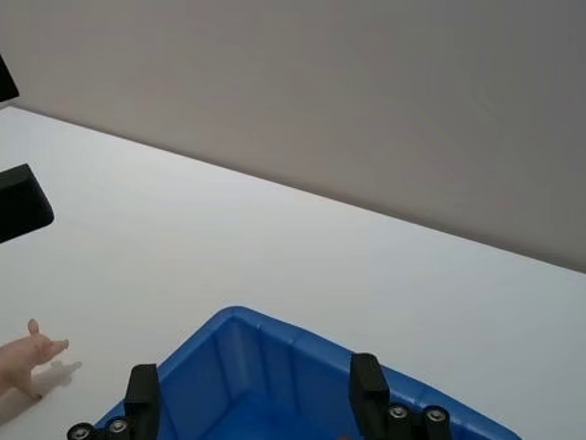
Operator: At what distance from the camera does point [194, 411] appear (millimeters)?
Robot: 302mm
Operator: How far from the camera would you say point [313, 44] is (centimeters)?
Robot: 47.3cm
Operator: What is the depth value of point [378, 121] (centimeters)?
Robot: 47.4cm
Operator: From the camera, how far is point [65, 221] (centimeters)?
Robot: 54.7cm
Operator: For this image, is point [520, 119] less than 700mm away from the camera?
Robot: Yes
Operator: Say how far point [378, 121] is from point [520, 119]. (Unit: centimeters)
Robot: 11.6cm
